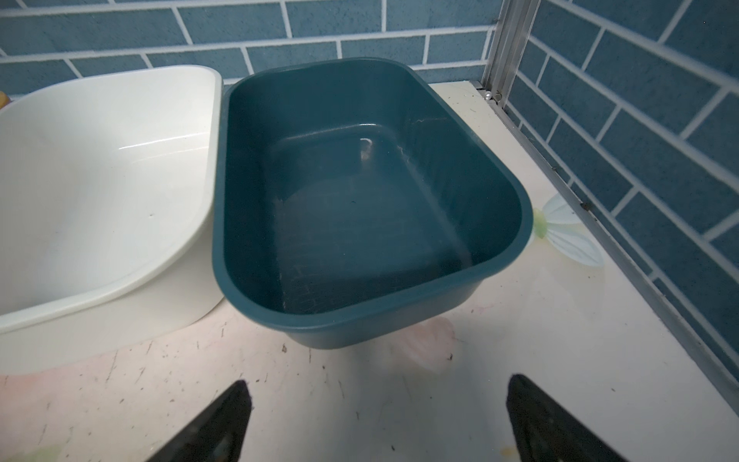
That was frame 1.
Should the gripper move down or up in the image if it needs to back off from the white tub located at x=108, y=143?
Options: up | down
down
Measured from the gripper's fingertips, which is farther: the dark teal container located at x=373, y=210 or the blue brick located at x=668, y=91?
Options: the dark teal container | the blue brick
the blue brick
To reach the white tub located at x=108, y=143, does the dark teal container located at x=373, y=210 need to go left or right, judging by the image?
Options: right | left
left
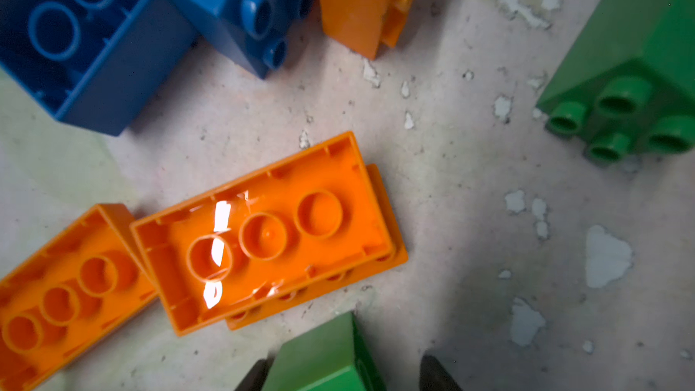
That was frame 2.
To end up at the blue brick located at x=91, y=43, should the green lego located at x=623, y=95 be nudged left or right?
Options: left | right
left
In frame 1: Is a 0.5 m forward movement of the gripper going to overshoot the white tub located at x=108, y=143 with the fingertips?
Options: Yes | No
Yes
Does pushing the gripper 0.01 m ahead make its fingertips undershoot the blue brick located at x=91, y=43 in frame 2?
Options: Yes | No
Yes
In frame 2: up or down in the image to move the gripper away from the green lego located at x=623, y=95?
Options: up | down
down
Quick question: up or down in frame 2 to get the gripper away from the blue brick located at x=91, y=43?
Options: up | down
down
